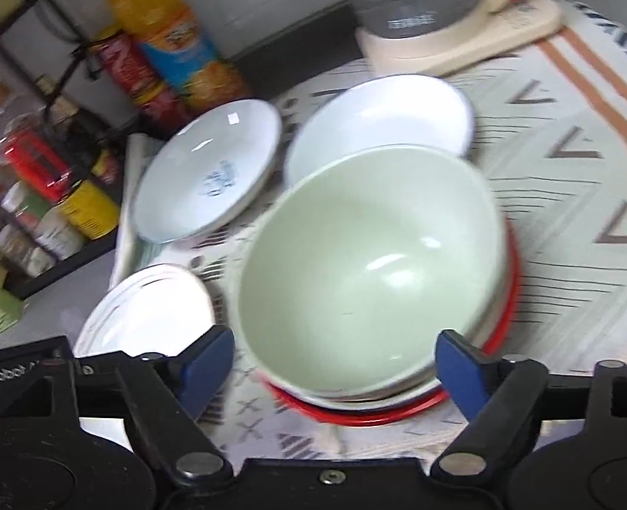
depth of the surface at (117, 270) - 46.7cm
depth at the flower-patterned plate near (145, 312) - 42.0cm
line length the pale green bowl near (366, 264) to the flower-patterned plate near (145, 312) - 24.3cm
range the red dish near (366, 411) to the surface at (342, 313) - 9.1cm
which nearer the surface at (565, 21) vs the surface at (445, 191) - the surface at (445, 191)
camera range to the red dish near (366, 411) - 20.7cm
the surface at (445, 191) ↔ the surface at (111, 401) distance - 20.7cm
